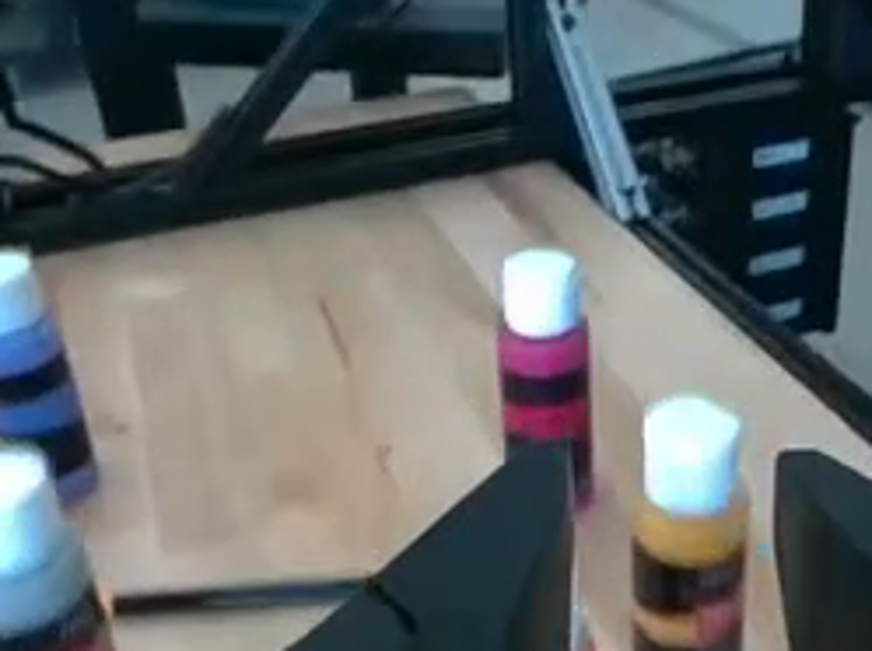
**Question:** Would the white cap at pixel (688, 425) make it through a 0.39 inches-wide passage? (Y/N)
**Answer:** N

